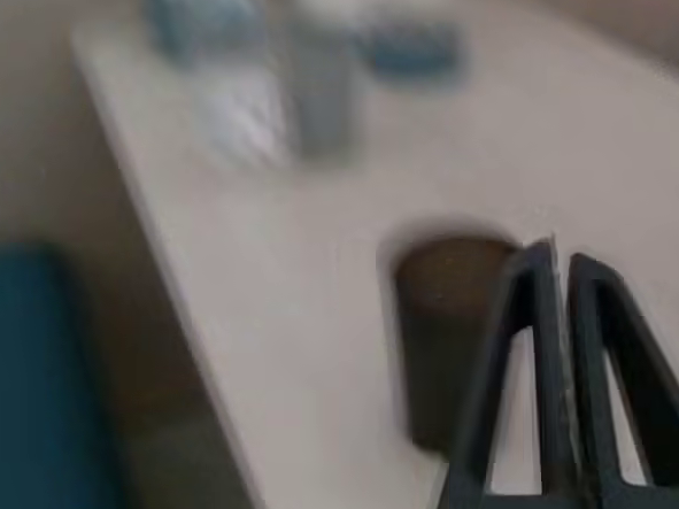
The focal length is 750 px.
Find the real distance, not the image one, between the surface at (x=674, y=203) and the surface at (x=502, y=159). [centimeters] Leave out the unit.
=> 16.7
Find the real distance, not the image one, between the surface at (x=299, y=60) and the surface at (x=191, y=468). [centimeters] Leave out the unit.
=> 99.9
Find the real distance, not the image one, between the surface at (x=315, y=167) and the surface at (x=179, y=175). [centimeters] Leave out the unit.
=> 11.6
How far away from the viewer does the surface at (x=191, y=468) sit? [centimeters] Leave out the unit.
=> 145.8
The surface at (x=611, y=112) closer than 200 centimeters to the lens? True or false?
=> true
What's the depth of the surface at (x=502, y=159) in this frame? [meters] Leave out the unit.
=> 0.705
